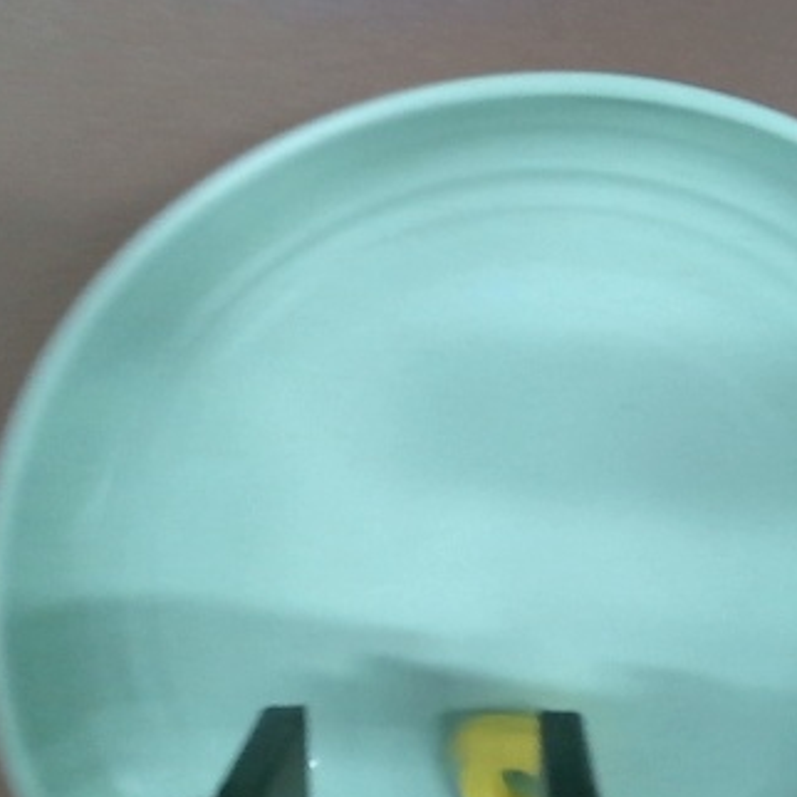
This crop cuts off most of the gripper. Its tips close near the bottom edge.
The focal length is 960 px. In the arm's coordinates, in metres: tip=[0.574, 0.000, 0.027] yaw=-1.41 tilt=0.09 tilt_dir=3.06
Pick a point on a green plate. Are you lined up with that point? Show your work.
Green plate: at (560, 441)
Going straight down, the gripper lands at: (435, 693)
Gap right in the image ≈ 0.025 m
Gap up in the image ≈ 0.052 m
Image right, in the arm's axes = (cos(yaw), sin(yaw)) = (cos(-1.41), sin(-1.41)) = (0.160, -0.987)
Image up, in the arm's axes = (-sin(yaw), cos(yaw)) = (0.987, 0.160)
Move = gap right × image right + gap up × image up = 0.025 × (0.160, -0.987) + 0.052 × (0.987, 0.160) = (0.055, -0.016) m
Goal = tip + move = (0.574, 0.000) + (0.055, -0.016) = (0.629, -0.016) m
Length of the move = √(0.055² + (-0.016)²) = 0.057 m
Lined up (within 0.02 m)? 0.057 ≥ 0.02, so no
